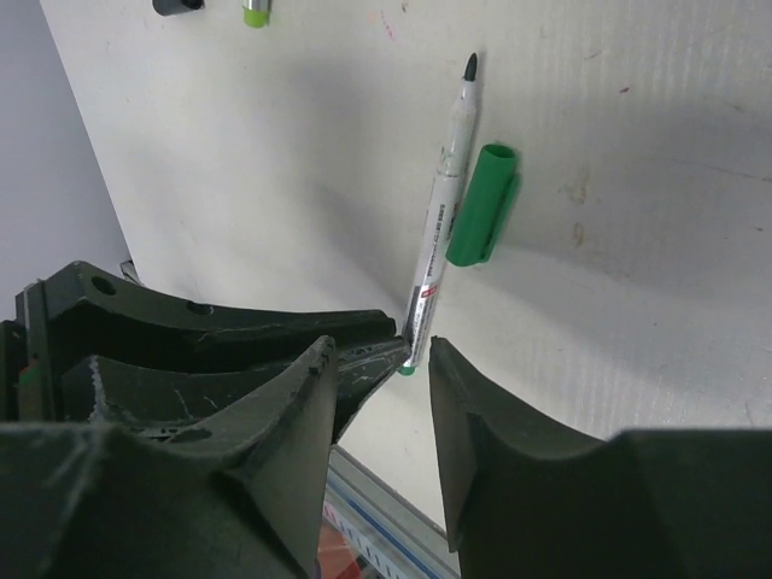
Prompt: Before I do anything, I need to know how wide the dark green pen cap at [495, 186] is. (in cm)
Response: The dark green pen cap at [495, 186]: about 1.5cm.

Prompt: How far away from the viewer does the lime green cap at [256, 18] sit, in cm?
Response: Approximately 19.9cm.

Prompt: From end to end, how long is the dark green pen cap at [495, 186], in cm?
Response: It's 4.1cm long.

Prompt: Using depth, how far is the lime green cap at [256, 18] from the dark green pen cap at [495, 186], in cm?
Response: I'd say 13.5cm.

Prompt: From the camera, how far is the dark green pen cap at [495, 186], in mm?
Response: The depth is 144mm.

